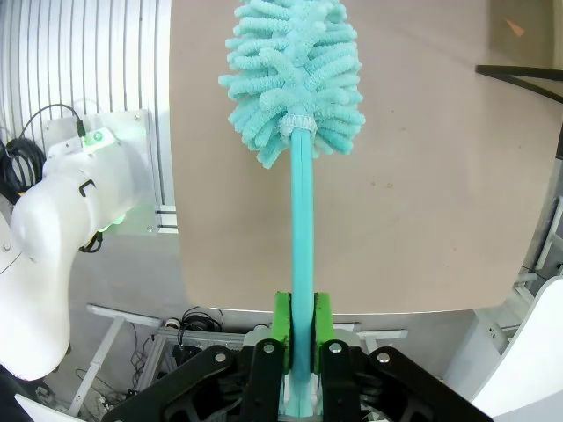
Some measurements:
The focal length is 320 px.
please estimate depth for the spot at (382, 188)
about 409mm
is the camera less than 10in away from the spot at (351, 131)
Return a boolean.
true
